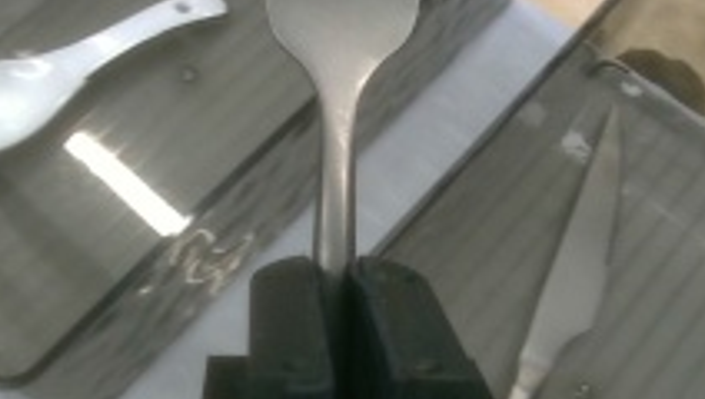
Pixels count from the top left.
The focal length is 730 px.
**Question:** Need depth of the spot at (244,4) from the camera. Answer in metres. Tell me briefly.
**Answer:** Estimated at 0.318 m.

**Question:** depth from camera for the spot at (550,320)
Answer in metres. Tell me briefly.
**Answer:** About 0.268 m from the camera.

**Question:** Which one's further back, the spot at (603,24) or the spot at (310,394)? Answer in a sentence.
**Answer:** I think the spot at (603,24).

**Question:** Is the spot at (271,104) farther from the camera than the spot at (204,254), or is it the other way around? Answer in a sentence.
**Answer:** The spot at (271,104) is further.

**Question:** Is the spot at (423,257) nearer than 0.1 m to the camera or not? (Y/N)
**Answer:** N

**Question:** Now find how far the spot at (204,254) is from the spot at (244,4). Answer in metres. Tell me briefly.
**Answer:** Around 0.143 m, point to point.

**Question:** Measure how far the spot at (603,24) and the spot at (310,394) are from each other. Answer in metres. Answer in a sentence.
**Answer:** It's about 0.272 m.

